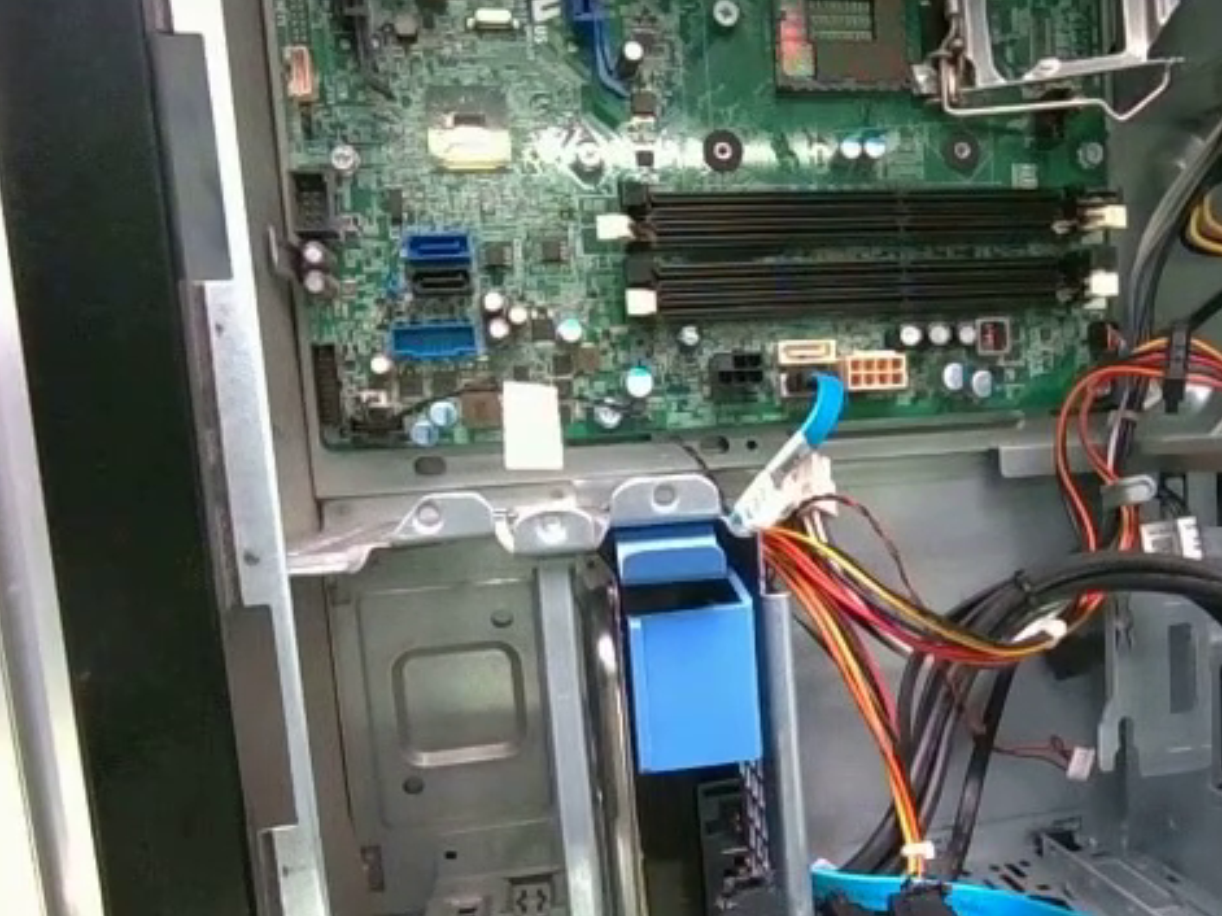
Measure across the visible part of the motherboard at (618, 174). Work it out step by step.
Physical span ≈ 24.6 cm
Opposite edges: (286, 189), (1105, 153)
Span in the image = √((1105 − 286)² + (189 − 153)²) = 820 px
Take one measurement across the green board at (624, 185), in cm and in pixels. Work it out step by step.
Physical span ≈ 23.4 cm
Opposite edges: (330, 185), (1103, 185)
Span in the image = 1103 − 330 = 773 px
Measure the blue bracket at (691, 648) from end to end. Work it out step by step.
Physical span ≈ 4.0 cm
Opposite edges: (678, 524), (704, 767)
Span in the image = √((704 − 678)² + (767 − 524)²) = 244 px
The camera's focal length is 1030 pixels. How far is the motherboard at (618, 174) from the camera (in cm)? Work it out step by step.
Distance = focal length × physical span ÷ span in the image = 1030 × 24.6 ÷ 820 = 30.9 cm
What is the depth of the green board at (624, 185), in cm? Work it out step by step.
Distance = focal length × physical span ÷ span in the image = 1030 × 23.4 ÷ 773 = 31.2 cm
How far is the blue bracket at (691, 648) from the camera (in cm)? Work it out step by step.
Distance = focal length × physical span ÷ span in the image = 1030 × 4.0 ÷ 244 = 16.9 cm
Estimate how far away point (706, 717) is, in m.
0.170
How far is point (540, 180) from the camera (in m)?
0.292
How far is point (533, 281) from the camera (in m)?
0.294
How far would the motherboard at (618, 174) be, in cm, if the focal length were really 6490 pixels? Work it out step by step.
Distance = focal length × physical span ÷ span in the image = 6490 × 24.6 ÷ 820 = 194.7 cm
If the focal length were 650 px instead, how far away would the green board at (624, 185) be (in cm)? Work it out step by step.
Distance = focal length × physical span ÷ span in the image = 650 × 23.4 ÷ 773 = 19.7 cm
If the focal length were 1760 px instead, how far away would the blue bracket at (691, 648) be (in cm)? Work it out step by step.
Distance = focal length × physical span ÷ span in the image = 1760 × 4.0 ÷ 244 = 28.9 cm
